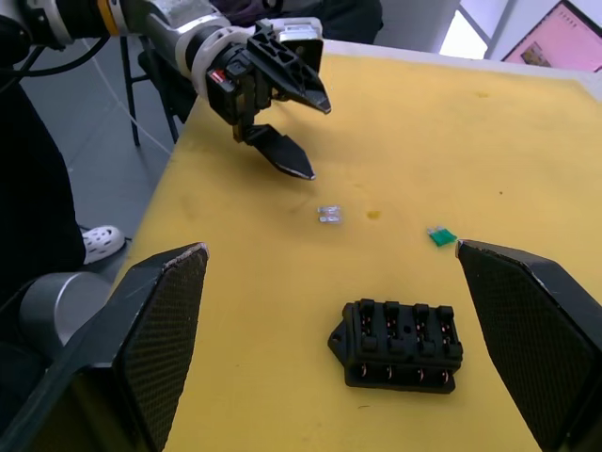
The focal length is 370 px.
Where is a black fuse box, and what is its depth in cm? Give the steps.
Pixel: (389, 344)
Edge pixels: (328, 340), (462, 351)
Size in pixels = √((462 − 328)² + (351 − 340)²) = 134 px
True size ≈ 7.5 cm
Distance = focal length × true size ÷ size in pixels = 370 × 7.5 ÷ 134 = 20.7 cm
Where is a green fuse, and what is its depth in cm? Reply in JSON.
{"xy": [442, 235], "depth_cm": 29.6}
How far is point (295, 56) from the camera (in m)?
0.261
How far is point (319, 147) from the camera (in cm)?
36.3
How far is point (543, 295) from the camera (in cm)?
6.8
